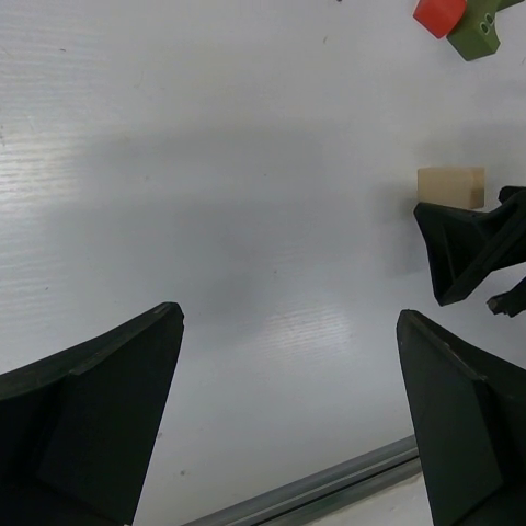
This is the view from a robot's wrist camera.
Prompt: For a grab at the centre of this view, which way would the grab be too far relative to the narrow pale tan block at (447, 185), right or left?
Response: left

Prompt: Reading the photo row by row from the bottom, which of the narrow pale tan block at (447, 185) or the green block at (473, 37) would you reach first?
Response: the narrow pale tan block

